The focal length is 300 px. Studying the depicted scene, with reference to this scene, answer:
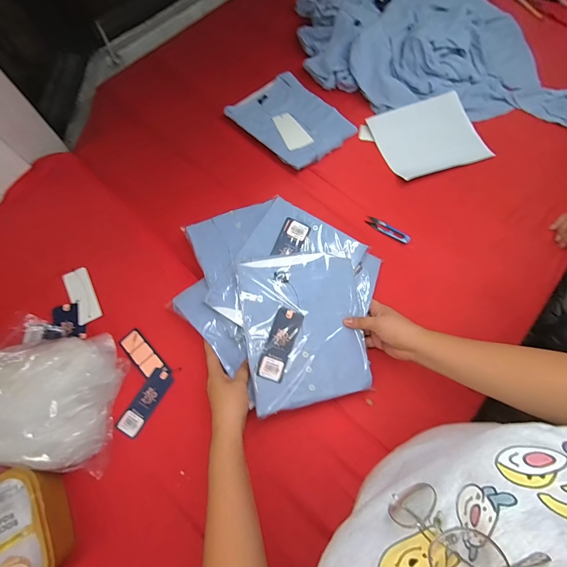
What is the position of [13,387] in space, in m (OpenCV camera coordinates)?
(-0.419, 0.162, 0.471)

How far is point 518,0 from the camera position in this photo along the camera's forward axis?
963 mm

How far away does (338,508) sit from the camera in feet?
1.674

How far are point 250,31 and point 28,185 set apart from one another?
76.0cm

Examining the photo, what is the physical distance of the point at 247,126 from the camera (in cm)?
74.1

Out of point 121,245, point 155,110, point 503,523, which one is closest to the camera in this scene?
point 503,523

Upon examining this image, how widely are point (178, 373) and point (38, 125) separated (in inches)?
27.95

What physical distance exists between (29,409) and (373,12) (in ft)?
3.951

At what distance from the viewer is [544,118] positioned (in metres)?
0.783

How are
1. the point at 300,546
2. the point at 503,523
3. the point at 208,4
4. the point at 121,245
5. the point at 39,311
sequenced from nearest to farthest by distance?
the point at 503,523 → the point at 300,546 → the point at 39,311 → the point at 121,245 → the point at 208,4

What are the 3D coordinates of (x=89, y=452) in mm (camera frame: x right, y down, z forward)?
(-320, 279, 502)

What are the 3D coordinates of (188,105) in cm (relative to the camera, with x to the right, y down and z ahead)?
(-25.0, -47.0, 80.3)

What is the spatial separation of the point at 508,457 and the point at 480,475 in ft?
0.091

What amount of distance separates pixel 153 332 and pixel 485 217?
77.3cm

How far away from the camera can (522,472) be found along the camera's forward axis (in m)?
0.234

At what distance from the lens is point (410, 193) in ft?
2.317

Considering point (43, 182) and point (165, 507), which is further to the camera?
point (43, 182)

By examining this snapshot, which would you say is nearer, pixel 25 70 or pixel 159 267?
pixel 159 267

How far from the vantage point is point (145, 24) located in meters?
1.100

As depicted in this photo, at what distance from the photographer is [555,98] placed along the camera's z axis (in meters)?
0.786

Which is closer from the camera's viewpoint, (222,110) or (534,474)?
(534,474)

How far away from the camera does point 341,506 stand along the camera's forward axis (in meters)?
0.511

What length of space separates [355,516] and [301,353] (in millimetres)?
242
